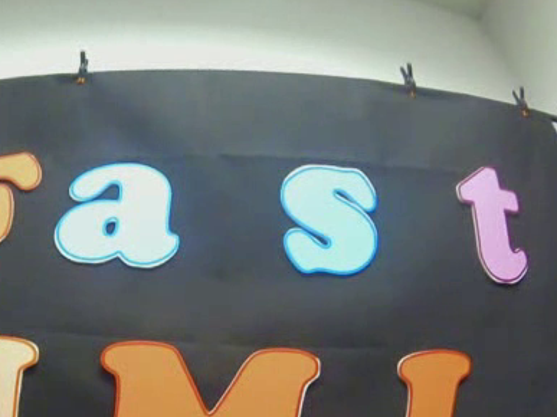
(1) What distance separates pixel x=104, y=358 from the camera (meters)? Format: JSON
Solution: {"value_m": 0.665}
(2) How far back from the lens is pixel x=413, y=95 (meters)? Format: JSON
Solution: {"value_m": 0.999}
(3) Report the depth value at pixel x=380, y=263. Report lengths in meters. Format: JSON
Solution: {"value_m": 0.804}
